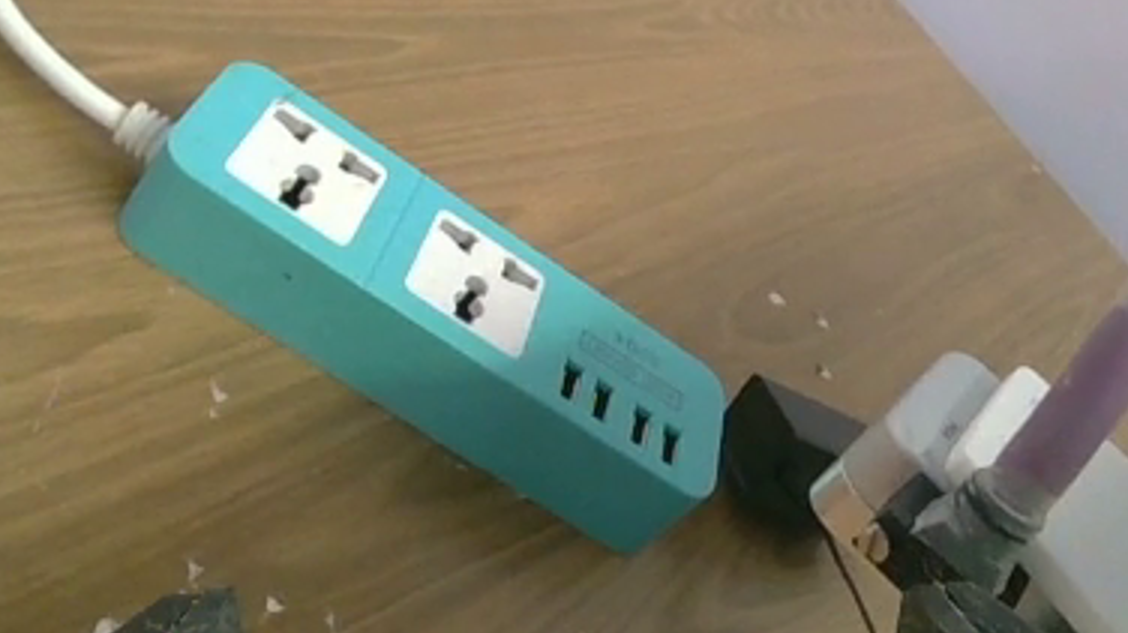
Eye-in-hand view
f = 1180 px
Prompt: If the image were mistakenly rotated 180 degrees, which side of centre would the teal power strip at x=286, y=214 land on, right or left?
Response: right

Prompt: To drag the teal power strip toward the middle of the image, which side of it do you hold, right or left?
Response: right

